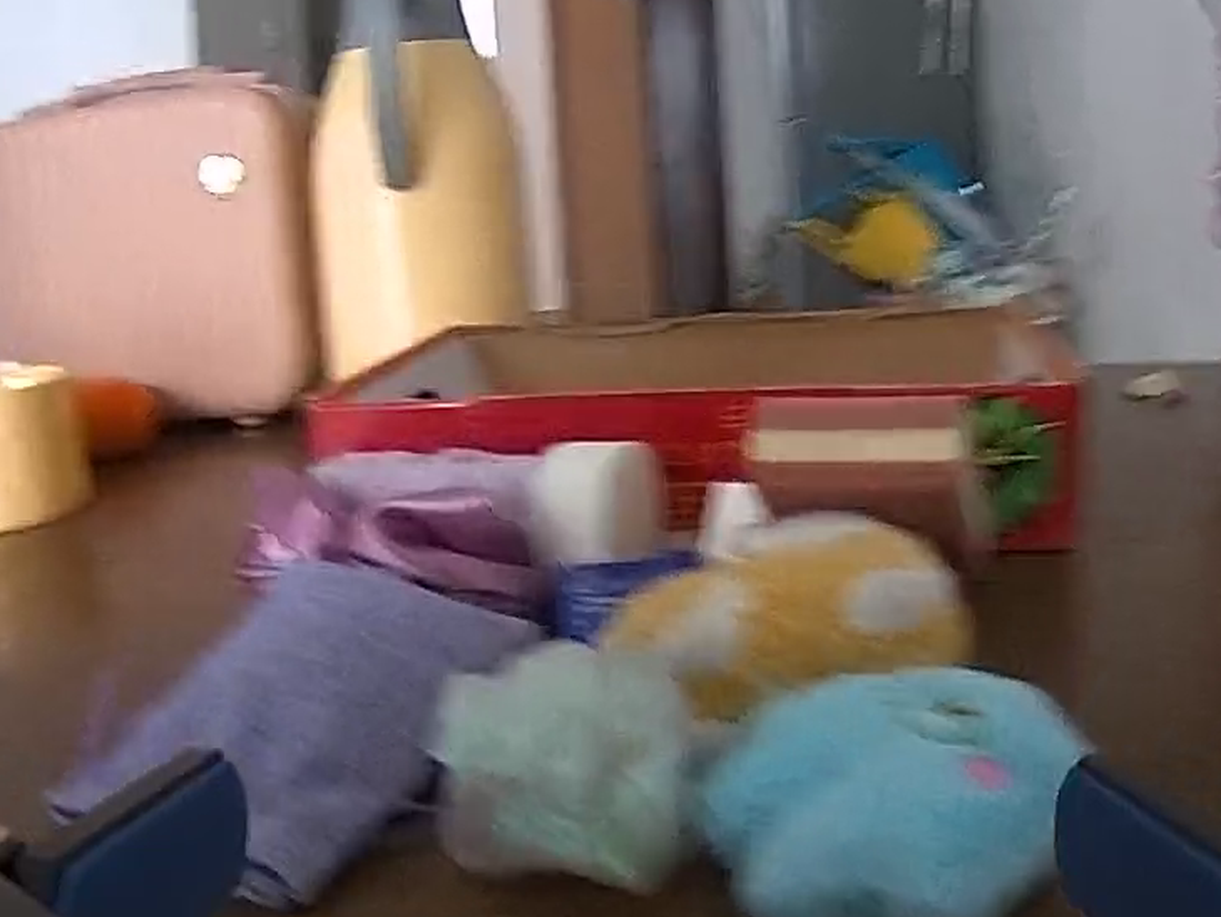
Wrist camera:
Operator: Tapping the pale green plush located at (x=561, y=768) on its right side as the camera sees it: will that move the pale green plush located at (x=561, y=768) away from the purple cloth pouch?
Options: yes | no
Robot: no
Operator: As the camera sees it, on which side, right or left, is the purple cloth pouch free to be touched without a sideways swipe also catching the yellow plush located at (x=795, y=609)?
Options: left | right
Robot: left
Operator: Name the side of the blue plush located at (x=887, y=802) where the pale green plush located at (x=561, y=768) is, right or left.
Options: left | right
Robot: left
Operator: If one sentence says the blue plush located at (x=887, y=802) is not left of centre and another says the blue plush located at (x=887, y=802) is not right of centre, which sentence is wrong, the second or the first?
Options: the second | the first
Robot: the second
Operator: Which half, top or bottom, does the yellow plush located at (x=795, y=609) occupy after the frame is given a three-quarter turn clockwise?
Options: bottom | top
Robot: top
